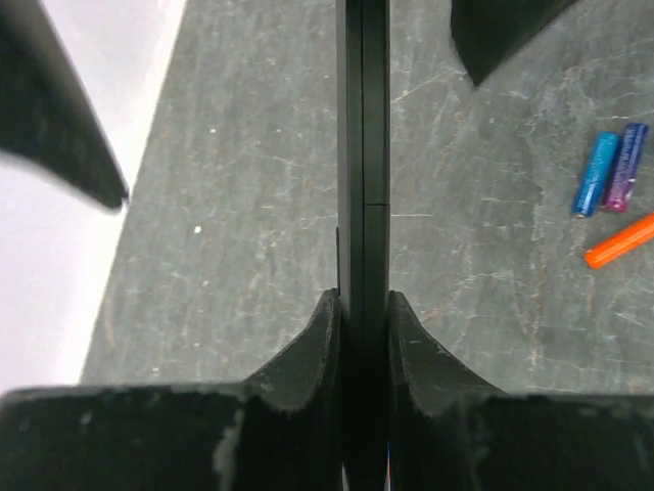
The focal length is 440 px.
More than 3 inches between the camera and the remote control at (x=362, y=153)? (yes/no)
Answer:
yes
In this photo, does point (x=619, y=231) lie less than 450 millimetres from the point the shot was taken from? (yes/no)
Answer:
yes
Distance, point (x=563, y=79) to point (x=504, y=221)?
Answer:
8.4 centimetres
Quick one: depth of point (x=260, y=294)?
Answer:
38.1 centimetres
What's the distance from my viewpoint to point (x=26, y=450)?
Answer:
3.7 centimetres
